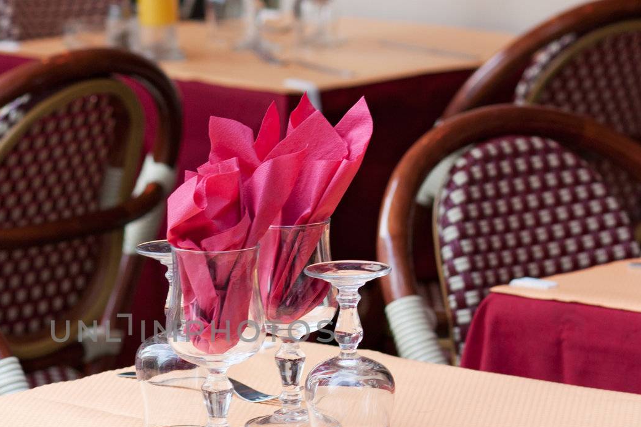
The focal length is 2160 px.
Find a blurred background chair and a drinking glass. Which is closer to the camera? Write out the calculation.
Blurred background chair: pixel (50, 200), depth: about 272.8 cm
Drinking glass: pixel (216, 341), depth: about 159.5 cm
Comparison: 159.5 < 272.8
Closer to the camera: drinking glass
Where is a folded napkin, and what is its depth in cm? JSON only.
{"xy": [305, 195], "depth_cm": 168.6}
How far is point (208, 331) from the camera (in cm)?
159.3
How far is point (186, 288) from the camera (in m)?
1.593
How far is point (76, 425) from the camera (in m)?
1.750
